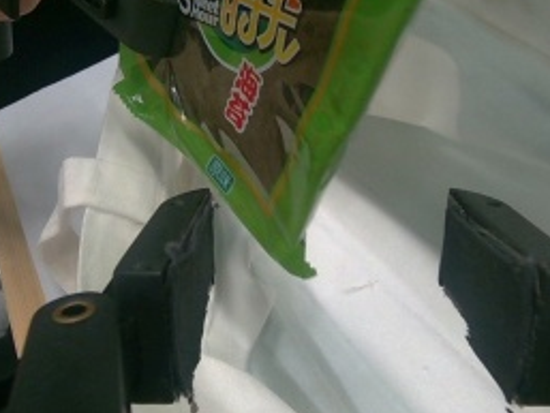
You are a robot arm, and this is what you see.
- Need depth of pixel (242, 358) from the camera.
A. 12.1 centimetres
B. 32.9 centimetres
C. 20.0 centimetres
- C
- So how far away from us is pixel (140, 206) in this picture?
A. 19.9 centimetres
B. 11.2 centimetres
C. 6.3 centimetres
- A
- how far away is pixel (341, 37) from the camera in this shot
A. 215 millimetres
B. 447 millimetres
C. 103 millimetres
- C
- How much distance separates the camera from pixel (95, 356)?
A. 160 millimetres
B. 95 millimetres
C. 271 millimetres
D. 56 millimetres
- D
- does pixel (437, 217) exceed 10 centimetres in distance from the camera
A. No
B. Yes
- B
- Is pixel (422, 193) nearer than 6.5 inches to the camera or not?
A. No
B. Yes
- A
